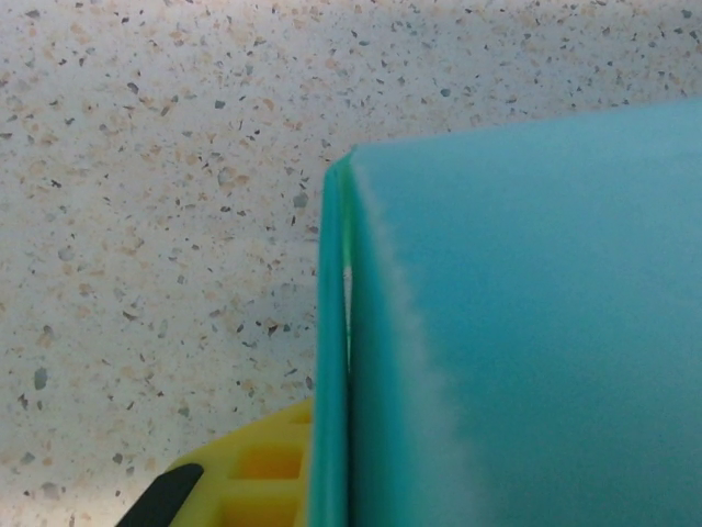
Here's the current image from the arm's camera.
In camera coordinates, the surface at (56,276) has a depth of 11.7cm.
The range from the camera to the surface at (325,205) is 13.7cm.
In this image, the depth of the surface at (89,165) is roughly 12.2cm.
